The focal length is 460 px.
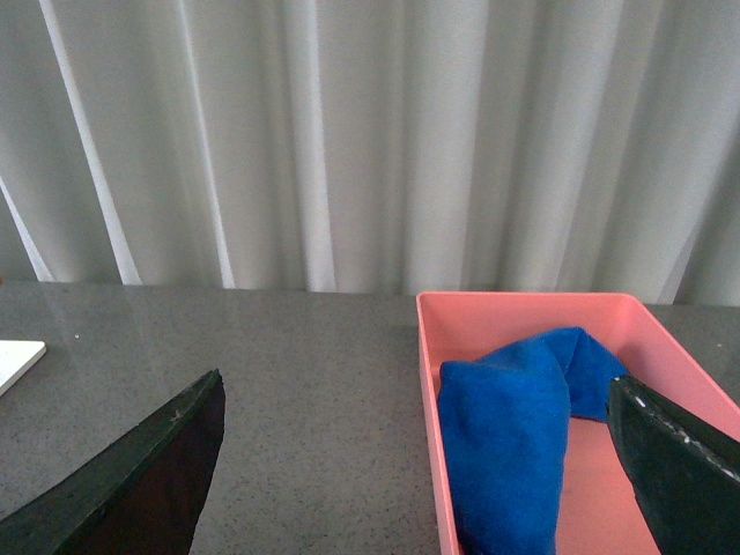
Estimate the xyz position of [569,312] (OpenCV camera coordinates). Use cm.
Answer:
(22.6, 3.4, 52.2)

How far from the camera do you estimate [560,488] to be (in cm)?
35.1

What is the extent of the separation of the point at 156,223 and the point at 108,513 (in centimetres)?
71.6

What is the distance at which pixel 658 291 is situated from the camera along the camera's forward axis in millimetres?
672

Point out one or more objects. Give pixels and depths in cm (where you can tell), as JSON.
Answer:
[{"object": "bin", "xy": [431, 383]}, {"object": "blue towel", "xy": [508, 433], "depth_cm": 38.2}]

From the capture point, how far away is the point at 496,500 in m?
0.347

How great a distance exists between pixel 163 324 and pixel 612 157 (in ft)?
2.153

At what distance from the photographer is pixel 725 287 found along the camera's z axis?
0.673 m

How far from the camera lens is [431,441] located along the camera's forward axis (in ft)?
1.255

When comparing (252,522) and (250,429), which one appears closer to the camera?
(252,522)

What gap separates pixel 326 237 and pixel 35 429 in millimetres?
407

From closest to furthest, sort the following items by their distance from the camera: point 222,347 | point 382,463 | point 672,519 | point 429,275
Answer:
1. point 672,519
2. point 382,463
3. point 222,347
4. point 429,275

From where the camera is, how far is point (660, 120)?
0.584m

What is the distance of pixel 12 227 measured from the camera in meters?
0.721

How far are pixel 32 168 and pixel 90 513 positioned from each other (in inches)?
30.43

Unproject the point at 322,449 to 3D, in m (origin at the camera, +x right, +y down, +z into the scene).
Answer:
(-0.047, 0.163, 0.452)

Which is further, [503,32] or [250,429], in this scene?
[503,32]

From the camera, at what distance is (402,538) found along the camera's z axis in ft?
1.217
